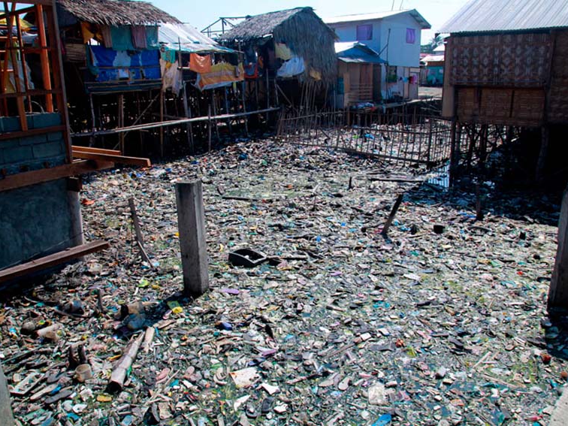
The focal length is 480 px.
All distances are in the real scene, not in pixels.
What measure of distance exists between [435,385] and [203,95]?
684 inches

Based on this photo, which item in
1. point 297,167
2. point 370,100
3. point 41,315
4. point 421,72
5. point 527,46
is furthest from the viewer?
point 421,72

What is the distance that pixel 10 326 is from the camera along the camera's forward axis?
5601mm

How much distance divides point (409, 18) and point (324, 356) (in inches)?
1267

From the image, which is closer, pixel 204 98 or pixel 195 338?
pixel 195 338

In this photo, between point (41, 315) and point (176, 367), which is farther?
point (41, 315)

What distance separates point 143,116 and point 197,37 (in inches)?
168

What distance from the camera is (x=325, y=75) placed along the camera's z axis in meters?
24.6

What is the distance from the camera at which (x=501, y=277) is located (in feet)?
22.7

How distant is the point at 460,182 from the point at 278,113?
38.1 feet

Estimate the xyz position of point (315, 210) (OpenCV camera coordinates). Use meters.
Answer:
(0.66, -0.05, 10.14)

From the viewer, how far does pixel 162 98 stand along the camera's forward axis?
16910mm

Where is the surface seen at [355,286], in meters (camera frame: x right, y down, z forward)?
(0.99, 1.01, 6.61)

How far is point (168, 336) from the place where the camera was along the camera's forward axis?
17.5 ft

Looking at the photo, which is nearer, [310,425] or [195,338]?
[310,425]

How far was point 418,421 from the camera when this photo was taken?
13.5ft

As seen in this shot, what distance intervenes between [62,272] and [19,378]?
249 cm

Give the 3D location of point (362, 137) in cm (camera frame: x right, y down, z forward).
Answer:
(291, -279, 1780)

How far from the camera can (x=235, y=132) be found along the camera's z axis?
2138 cm

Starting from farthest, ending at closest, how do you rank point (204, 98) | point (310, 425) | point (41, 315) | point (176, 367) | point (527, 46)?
1. point (204, 98)
2. point (527, 46)
3. point (41, 315)
4. point (176, 367)
5. point (310, 425)

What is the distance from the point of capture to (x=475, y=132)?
14.2 meters

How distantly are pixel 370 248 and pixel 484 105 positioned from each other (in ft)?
24.2

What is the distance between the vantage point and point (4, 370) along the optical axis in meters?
4.82
